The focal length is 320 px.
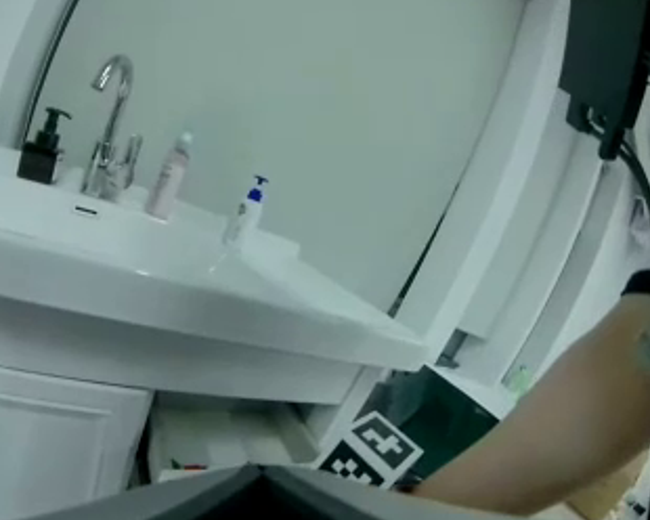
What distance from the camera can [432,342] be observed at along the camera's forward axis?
1.441 metres

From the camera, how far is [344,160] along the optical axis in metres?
1.127

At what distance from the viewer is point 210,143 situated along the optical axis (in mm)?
862

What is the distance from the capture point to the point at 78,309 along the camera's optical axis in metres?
0.199

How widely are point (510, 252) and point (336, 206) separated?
1.336m

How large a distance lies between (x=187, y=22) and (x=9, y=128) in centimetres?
52.8

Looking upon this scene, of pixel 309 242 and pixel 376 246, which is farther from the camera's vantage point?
pixel 376 246

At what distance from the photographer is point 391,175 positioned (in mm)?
1262

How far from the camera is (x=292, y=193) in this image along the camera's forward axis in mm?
1059

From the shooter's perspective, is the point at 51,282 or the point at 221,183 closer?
the point at 51,282

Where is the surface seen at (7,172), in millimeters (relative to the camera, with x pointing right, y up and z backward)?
(-553, 185, -398)

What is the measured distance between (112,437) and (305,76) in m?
1.048

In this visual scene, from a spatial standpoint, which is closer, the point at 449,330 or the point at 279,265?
the point at 279,265

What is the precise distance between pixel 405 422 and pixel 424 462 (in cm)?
14.2

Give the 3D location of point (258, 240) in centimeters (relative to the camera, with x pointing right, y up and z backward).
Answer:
(-16.1, 5.1, -77.4)

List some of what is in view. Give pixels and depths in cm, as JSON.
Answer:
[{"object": "faucet", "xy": [112, 124], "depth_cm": 50.5}]

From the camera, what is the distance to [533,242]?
6.707 feet

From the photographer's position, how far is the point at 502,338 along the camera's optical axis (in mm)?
2047
